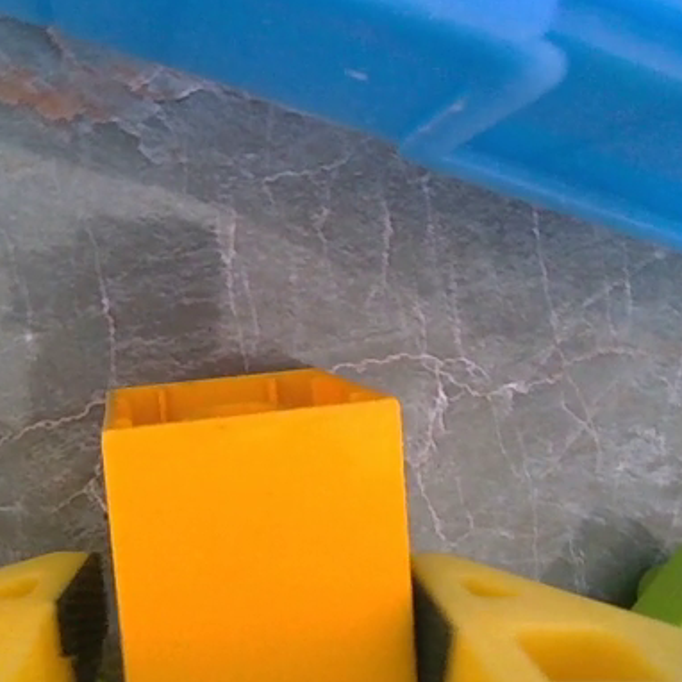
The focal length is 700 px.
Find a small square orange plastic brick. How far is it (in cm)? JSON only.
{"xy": [256, 486], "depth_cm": 7.5}
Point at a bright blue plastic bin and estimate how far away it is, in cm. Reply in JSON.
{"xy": [597, 58], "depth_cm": 5.3}
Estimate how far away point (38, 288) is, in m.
0.099
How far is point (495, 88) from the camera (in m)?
0.060
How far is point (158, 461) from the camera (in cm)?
7.3
